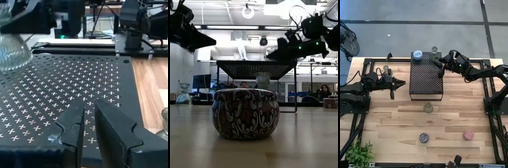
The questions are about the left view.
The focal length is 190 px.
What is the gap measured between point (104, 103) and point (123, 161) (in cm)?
3.8

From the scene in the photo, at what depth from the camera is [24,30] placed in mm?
291

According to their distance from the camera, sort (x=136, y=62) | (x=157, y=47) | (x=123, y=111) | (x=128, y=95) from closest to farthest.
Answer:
(x=123, y=111) → (x=128, y=95) → (x=136, y=62) → (x=157, y=47)

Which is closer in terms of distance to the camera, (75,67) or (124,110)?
(124,110)

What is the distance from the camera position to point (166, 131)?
0.281 metres

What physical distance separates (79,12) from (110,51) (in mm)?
410

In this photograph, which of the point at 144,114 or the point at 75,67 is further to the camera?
the point at 144,114

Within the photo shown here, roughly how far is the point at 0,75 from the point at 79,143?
0.804 ft

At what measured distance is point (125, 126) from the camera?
0.073 meters

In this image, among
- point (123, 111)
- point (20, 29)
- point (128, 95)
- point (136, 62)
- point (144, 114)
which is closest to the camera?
point (123, 111)

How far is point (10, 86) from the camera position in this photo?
255 mm

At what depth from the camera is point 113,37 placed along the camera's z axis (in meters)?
0.797

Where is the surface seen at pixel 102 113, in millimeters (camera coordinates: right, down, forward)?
(8, 13, 86)

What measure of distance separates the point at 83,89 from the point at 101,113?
0.162 m

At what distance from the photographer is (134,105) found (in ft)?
0.715

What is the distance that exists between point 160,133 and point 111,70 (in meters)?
0.122

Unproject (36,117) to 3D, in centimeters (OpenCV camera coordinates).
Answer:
(-5.1, 3.6, 20.0)

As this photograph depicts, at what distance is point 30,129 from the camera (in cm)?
18.6

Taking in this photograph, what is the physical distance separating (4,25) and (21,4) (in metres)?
0.068

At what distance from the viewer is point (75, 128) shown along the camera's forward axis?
7.1cm

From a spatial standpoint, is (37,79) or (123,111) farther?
(37,79)

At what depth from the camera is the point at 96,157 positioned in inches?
6.19

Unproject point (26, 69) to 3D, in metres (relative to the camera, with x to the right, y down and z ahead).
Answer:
(-0.093, -0.024, 0.302)
